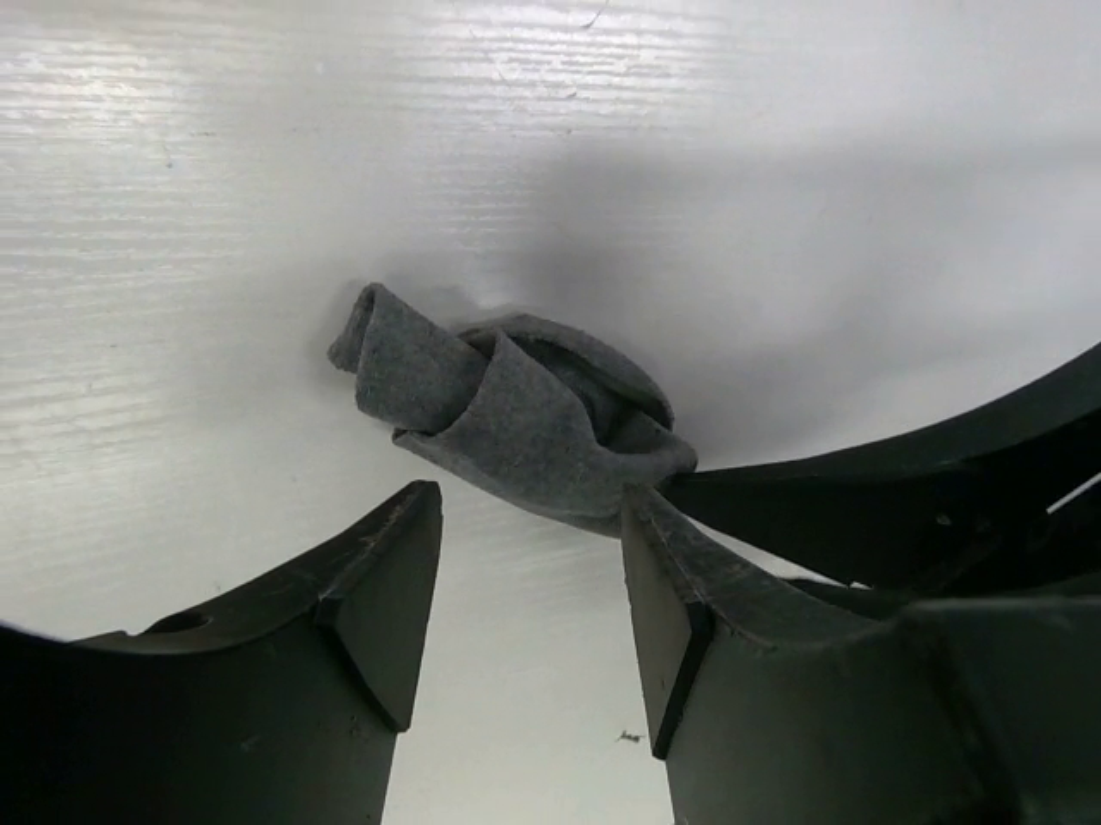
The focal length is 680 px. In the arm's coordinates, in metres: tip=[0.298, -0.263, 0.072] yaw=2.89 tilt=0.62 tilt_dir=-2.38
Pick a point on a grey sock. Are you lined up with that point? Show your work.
Grey sock: at (522, 404)
Where the gripper would land if lowered vertically: (493, 447)
Gap right in the image ≈ 0.008 m
Gap up in the image ≈ 0.009 m
Image right, in the arm's axes = (cos(yaw), sin(yaw)) = (cos(2.89), sin(2.89)) = (-0.969, 0.249)
Image up, in the arm's axes = (-sin(yaw), cos(yaw)) = (-0.249, -0.969)
Move = gap right × image right + gap up × image up = 0.008 × (-0.969, 0.249) + 0.009 × (-0.249, -0.969) = (-0.010, -0.007) m
Target = tip + move = (0.298, -0.263) + (-0.010, -0.007) = (0.288, -0.270) m
Length of the move = √((-0.010)² + (-0.007)²) = 0.012 m
Lined up (within 0.02 m)? 0.012 < 0.02, so yes
